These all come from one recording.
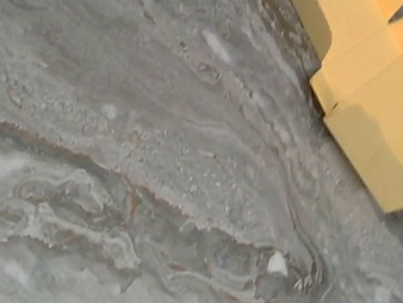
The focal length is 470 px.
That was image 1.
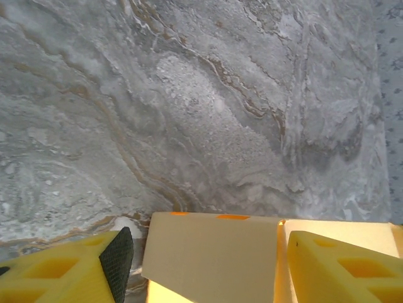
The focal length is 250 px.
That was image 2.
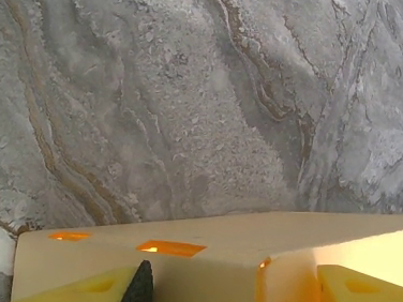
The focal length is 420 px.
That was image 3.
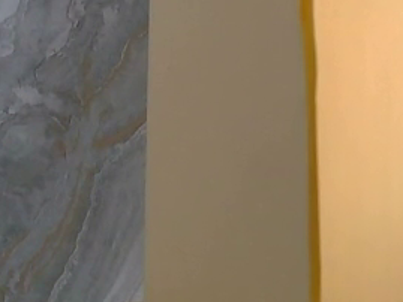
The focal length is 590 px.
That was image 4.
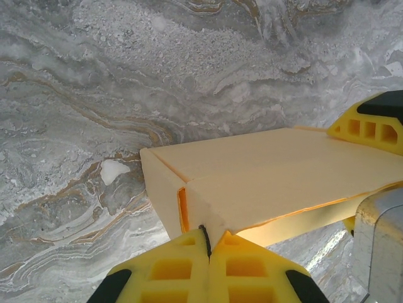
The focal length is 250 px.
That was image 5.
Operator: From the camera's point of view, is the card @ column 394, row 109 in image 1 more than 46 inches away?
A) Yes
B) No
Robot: B)
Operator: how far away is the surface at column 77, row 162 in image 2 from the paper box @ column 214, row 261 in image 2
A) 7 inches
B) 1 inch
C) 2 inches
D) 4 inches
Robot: D)
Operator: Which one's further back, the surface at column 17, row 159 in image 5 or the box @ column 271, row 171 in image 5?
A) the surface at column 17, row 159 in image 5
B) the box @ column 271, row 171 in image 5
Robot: A)
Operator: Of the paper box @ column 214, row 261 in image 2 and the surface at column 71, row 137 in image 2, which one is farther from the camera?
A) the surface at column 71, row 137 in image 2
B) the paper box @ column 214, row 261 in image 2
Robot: A)
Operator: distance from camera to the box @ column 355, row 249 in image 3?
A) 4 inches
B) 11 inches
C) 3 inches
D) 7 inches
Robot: A)
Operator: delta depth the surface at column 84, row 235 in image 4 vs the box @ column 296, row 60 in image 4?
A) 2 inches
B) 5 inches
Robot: B)
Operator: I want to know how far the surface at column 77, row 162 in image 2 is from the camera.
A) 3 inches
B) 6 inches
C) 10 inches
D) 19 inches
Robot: B)
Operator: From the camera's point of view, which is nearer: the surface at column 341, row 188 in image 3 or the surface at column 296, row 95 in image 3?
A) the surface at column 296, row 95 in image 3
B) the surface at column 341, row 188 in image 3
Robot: A)
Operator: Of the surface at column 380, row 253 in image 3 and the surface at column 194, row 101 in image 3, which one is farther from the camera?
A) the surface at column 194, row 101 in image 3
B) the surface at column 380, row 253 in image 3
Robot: A)
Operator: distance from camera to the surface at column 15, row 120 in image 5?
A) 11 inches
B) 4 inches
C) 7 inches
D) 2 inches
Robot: C)
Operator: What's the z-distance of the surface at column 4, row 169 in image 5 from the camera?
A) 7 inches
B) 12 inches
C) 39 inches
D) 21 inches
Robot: A)
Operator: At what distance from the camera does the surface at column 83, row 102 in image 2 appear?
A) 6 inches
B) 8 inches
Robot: A)
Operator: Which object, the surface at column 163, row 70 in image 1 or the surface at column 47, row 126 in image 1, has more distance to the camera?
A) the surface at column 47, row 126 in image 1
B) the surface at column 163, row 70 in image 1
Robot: B)
